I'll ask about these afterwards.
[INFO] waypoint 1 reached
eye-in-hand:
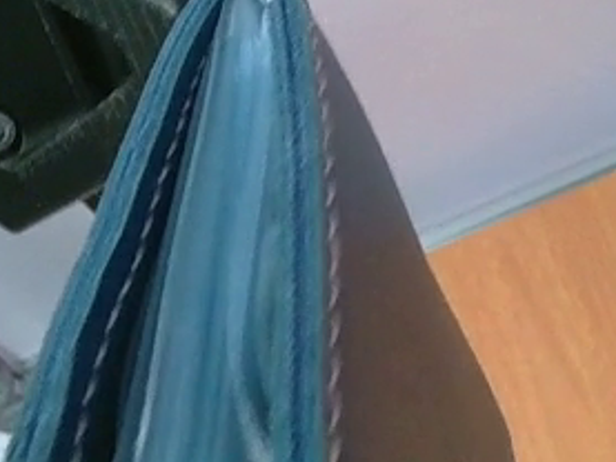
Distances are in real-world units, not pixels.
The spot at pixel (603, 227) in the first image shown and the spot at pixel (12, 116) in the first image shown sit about 52.9 centimeters from each other.
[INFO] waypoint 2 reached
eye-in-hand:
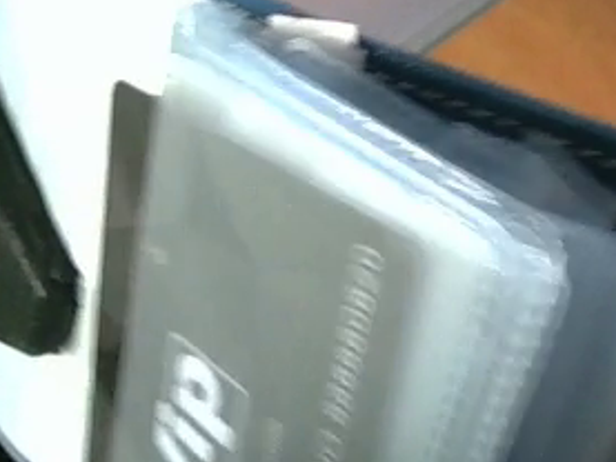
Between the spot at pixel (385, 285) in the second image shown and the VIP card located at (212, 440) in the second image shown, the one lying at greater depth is the VIP card located at (212, 440) in the second image shown.
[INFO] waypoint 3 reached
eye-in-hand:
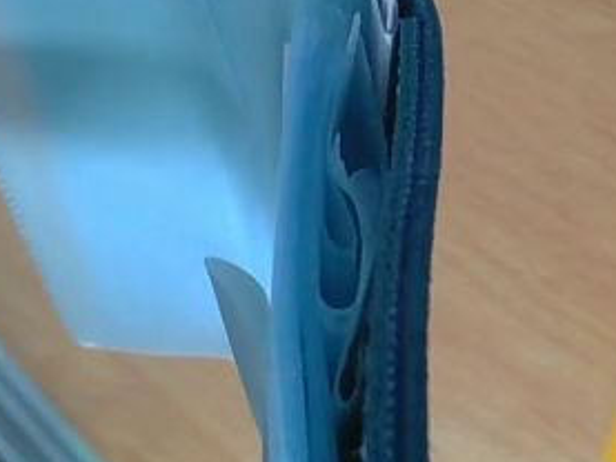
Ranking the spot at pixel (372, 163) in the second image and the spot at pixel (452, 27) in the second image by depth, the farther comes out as the spot at pixel (452, 27) in the second image.
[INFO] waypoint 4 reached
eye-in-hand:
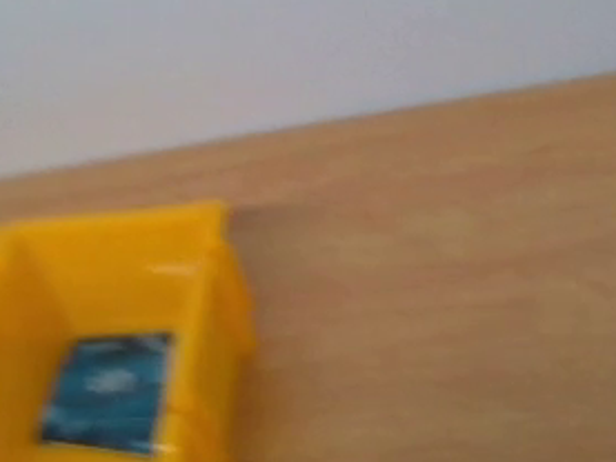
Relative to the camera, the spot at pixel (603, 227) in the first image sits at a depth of 61.0 centimeters.
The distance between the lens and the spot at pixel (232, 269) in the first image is 6.1 centimeters.
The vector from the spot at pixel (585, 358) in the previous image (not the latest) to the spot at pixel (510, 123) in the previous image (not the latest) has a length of 11.9 centimeters.
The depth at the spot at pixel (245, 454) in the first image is 6.2 centimeters.
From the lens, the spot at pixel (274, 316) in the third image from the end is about 9.5 centimeters away.
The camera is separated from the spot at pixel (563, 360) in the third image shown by 39.8 centimeters.
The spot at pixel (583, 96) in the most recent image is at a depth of 55.4 centimeters.
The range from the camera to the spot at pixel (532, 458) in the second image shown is 8.5 centimeters.
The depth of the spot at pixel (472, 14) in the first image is 62.7 centimeters.
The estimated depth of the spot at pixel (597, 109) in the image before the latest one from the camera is 41.0 centimeters.
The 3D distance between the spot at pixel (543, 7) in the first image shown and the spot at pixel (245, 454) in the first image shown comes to 61.7 centimeters.
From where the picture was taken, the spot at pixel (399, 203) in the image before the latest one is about 6.7 centimeters away.
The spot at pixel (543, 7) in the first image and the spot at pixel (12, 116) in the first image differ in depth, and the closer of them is the spot at pixel (12, 116) in the first image.
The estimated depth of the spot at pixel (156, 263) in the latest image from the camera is 44.7 centimeters.
